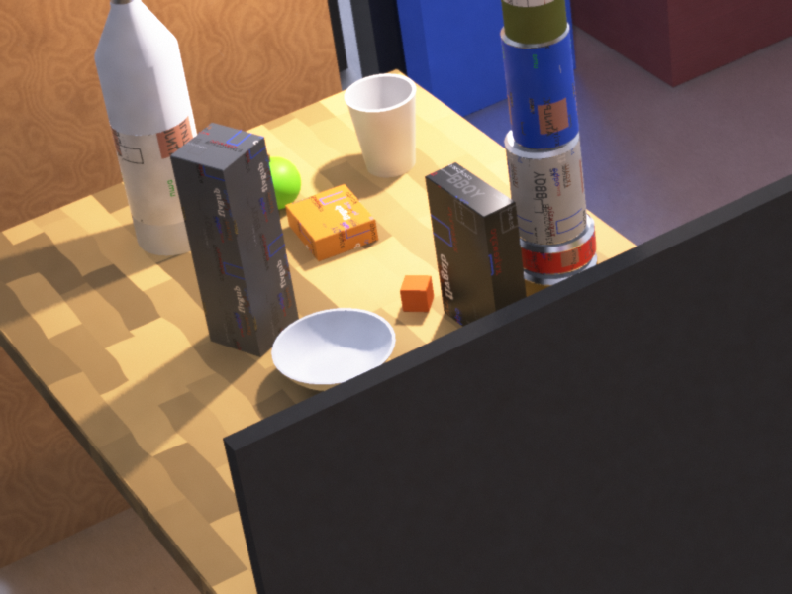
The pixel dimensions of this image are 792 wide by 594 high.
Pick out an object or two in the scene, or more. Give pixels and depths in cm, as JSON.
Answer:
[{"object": "box", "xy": [332, 223], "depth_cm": 240.7}]

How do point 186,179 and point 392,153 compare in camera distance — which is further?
point 392,153

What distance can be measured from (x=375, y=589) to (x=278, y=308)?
1.586ft

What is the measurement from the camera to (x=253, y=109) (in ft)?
9.413

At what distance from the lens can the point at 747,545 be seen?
2097mm

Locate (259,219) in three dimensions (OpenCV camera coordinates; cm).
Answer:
(-13.4, -7.7, 221.1)

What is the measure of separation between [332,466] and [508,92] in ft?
1.769

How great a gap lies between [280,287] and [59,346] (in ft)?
0.820

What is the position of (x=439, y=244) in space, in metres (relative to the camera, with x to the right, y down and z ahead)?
(0.043, -0.053, 2.237)

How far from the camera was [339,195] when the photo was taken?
2.450 meters

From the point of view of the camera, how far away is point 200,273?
7.392 feet

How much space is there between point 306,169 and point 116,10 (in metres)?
0.345

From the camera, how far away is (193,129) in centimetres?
239.9

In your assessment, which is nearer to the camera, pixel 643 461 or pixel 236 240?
pixel 643 461

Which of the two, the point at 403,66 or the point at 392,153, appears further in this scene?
the point at 403,66

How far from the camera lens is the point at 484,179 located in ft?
8.169

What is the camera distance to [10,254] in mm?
2489

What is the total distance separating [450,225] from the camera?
2.196 meters
